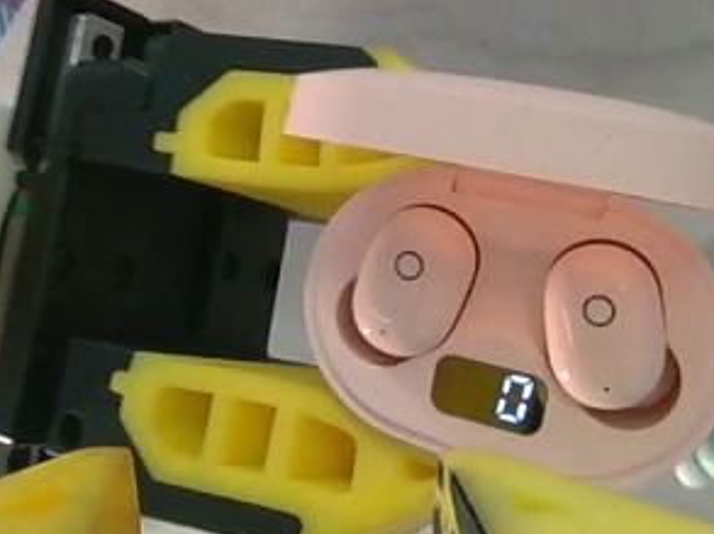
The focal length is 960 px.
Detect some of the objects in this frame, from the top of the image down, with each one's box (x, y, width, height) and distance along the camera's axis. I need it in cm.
- pink wireless earbud: [351, 207, 127, 151], 13.5 cm
- pink wireless earbud: [543, 244, 132, 168], 12.2 cm

